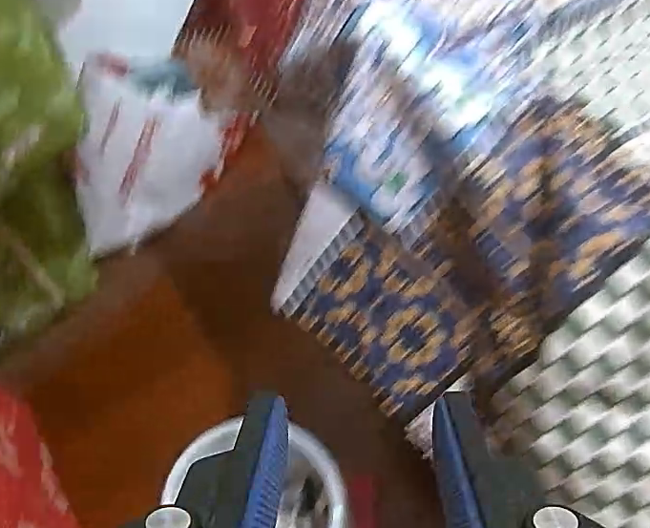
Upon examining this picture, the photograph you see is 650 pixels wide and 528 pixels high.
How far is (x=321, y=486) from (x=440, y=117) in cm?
48.8

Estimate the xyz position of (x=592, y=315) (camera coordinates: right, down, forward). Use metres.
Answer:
(0.148, 0.029, 0.302)

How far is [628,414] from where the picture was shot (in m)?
0.291

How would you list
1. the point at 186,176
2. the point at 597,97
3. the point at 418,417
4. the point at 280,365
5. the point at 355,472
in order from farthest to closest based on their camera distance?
the point at 186,176
the point at 280,365
the point at 355,472
the point at 418,417
the point at 597,97

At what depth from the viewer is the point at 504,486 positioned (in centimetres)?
8.7

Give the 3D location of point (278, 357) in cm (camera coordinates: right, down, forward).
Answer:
(-6.7, 13.2, 82.8)

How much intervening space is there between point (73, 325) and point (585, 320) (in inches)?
33.83

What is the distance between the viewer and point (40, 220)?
0.837 meters

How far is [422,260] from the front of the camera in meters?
0.393

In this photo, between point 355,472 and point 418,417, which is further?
point 355,472

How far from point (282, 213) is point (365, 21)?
0.607 m

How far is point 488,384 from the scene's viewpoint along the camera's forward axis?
1.204 ft

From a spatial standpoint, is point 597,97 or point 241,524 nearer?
point 241,524

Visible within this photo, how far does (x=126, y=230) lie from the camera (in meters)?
0.967

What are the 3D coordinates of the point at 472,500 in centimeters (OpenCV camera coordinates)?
(2.3, 3.7, 8.5)

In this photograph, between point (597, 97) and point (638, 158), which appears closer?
point (638, 158)

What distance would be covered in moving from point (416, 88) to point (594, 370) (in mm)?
200

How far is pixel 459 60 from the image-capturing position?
0.357 meters

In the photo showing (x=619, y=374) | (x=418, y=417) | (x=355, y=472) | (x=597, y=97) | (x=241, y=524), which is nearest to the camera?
(x=241, y=524)

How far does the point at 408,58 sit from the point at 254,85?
19.5 centimetres

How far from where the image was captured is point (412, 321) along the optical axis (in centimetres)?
40.8

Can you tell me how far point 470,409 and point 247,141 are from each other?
101.3 cm

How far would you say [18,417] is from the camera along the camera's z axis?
782mm
